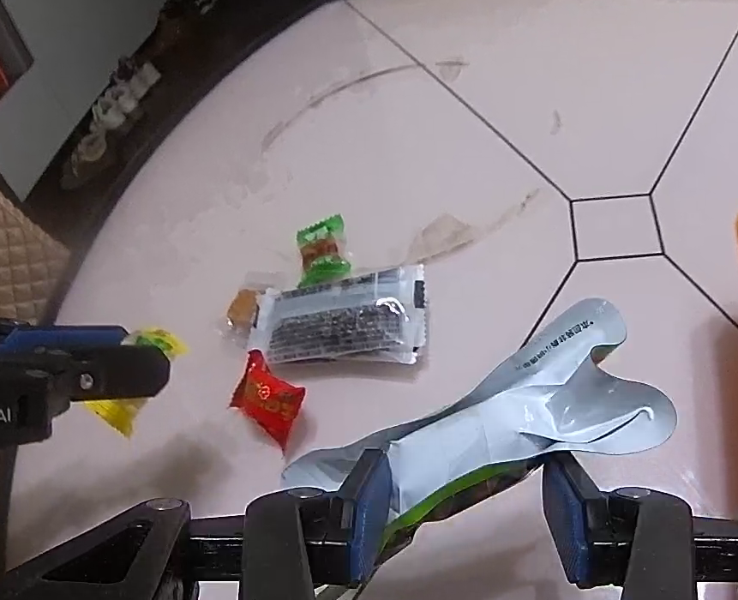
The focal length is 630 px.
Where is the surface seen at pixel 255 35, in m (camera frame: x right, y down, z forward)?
(-0.487, -1.060, 2.418)

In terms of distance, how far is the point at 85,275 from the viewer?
436mm

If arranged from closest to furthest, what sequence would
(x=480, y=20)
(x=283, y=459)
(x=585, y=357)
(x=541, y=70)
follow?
(x=585, y=357)
(x=283, y=459)
(x=541, y=70)
(x=480, y=20)

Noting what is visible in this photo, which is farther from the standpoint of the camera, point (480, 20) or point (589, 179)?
point (480, 20)

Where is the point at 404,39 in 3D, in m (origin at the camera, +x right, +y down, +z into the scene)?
(0.025, -0.221, 0.514)

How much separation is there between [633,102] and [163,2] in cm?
288.0

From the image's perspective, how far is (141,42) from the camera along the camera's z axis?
2.57m

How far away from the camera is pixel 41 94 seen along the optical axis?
6.638 feet

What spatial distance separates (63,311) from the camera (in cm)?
41.8

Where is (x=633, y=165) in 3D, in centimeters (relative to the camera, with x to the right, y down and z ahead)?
(15.1, -7.9, 34.4)

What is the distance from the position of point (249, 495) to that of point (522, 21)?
41.8 centimetres

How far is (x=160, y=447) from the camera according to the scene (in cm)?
31.7

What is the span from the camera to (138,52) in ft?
8.26

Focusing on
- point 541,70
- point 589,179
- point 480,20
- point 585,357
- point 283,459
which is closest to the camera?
point 585,357

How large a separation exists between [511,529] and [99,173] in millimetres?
2150

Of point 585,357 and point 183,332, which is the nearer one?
point 585,357

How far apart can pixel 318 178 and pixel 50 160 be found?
6.778 ft

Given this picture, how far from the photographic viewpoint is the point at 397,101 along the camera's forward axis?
17.74 inches

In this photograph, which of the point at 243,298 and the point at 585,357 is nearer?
the point at 585,357

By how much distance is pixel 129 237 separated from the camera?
1.461 ft

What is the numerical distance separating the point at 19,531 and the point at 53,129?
2.17 metres

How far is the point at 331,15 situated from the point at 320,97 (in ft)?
0.52

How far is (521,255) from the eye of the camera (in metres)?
0.33
